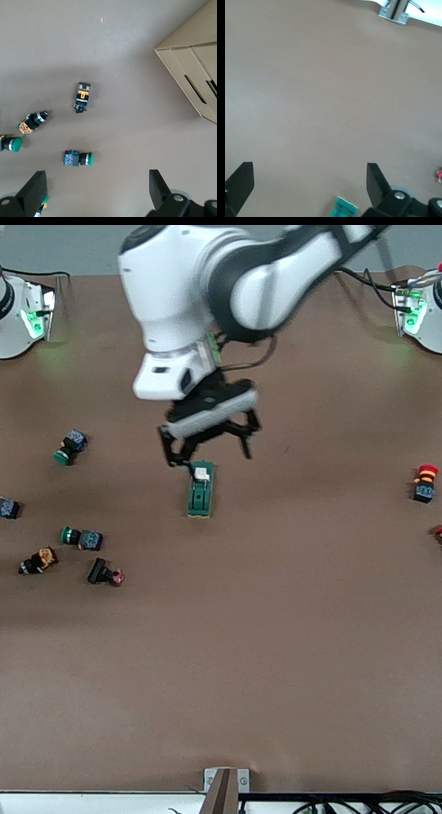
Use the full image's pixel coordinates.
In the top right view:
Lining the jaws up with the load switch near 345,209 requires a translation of 5.8 centimetres to the right and 17.8 centimetres down.
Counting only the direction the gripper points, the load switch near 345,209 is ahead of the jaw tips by 21.1 centimetres.
